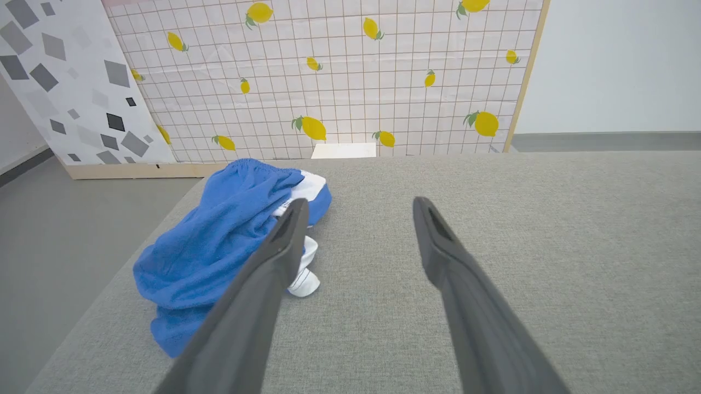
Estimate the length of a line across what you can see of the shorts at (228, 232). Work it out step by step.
True size ≈ 17.5 cm
Edges: (155, 303), (295, 169)
Size in pixels = √((295 − 155)² + (303 − 169)²) = 194 px
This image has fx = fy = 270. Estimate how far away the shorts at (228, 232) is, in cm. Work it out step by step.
Depth = focal length × true size ÷ size in pixels = 270 × 17.5 ÷ 194 = 24.4 cm
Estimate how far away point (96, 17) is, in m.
0.751
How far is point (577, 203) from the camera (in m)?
0.315
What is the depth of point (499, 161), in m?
0.416
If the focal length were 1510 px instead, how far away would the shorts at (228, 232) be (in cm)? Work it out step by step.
Depth = focal length × true size ÷ size in pixels = 1510 × 17.5 ÷ 194 = 136.2 cm
